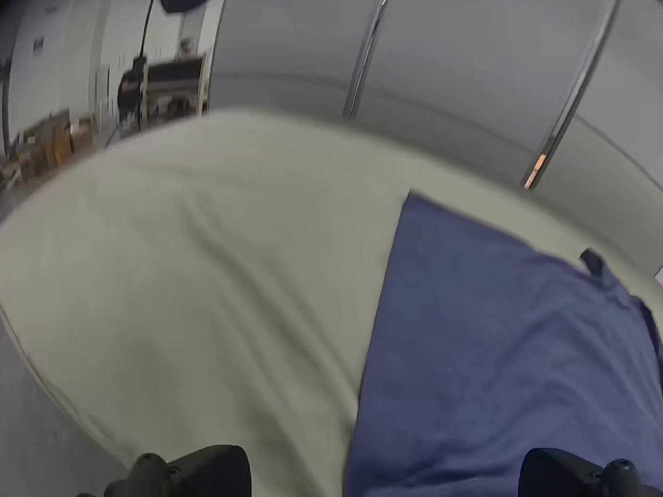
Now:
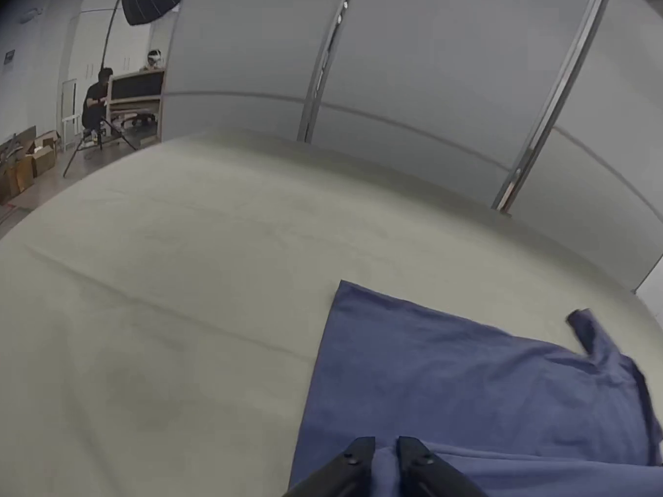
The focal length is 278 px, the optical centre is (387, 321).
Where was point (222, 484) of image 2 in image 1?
[343, 257]
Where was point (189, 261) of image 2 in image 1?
[298, 161]
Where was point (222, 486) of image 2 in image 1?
[343, 258]
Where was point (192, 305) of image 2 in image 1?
[308, 180]
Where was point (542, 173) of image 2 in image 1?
[564, 157]
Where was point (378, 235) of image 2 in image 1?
[432, 172]
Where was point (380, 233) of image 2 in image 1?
[432, 172]
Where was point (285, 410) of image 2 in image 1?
[386, 232]
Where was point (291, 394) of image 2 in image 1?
[389, 226]
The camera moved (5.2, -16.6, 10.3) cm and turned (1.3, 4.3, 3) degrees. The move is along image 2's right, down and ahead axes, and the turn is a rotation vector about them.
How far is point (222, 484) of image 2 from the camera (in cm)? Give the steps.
Same point in image 1: (343, 257)
Lens distortion: too large to triangulate
Estimated depth ≈ 15.1 cm
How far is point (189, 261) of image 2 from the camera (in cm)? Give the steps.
Same point in image 1: (298, 161)
Lens distortion: too large to triangulate
Estimated depth ≈ 27.2 cm
